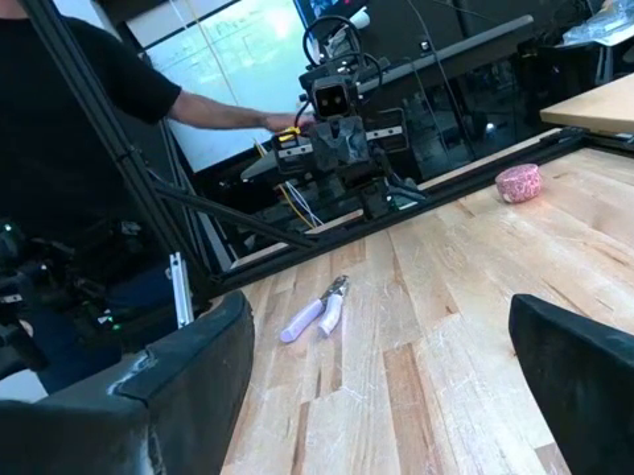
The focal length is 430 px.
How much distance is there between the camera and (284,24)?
2904mm

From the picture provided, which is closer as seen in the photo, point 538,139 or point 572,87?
point 538,139

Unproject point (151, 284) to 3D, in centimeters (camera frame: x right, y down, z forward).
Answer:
(-34.6, 9.9, 91.8)

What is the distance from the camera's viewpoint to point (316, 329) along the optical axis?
1.762 feet

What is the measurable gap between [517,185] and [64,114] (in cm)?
79.2

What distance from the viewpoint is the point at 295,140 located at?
60.9 cm

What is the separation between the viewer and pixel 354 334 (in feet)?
1.593

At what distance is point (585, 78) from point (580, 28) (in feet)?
0.985

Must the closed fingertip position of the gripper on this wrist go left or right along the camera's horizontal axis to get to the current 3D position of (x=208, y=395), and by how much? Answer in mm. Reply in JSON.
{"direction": "left", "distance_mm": 37}

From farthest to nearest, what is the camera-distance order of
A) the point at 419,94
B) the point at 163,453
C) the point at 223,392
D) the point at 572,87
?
the point at 572,87 → the point at 419,94 → the point at 223,392 → the point at 163,453

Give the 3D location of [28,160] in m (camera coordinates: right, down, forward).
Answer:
(-0.522, -0.140, 0.803)

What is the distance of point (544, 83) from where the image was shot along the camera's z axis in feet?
8.859

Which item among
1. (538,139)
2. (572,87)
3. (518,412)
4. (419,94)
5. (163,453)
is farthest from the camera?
(572,87)

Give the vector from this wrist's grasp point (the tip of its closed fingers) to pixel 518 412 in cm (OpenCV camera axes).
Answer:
(12.5, 10.4, 18.3)

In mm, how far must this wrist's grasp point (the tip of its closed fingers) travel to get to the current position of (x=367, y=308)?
427

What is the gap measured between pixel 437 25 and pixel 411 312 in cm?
127.2

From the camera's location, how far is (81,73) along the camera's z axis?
2.275ft

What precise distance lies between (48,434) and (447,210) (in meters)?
0.718

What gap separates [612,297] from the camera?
349 millimetres

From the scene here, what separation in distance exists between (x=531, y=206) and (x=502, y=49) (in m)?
0.612

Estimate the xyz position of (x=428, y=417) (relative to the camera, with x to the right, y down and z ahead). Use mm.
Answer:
(86, 139, 325)

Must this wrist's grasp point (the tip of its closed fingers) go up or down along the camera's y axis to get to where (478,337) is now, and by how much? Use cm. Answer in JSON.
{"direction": "down", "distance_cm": 7.2}

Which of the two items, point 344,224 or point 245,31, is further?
point 245,31

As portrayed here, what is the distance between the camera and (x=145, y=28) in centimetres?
306.4

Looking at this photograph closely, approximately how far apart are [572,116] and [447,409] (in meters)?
0.827

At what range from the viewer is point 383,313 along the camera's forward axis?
0.500 meters

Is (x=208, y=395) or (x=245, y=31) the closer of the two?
(x=208, y=395)
